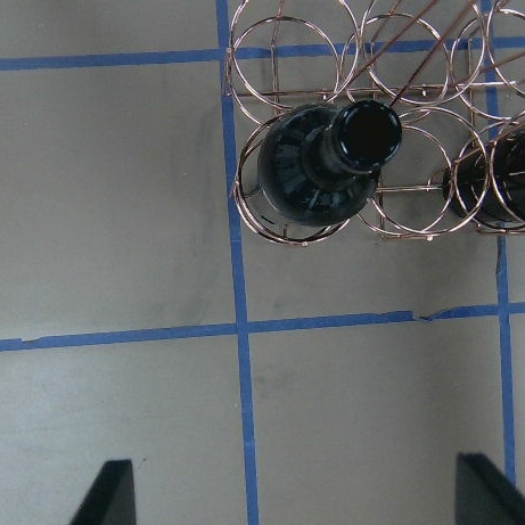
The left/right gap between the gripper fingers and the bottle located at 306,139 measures 17mm right.
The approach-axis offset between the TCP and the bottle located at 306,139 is 129mm.
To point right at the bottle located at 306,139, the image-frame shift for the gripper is up.
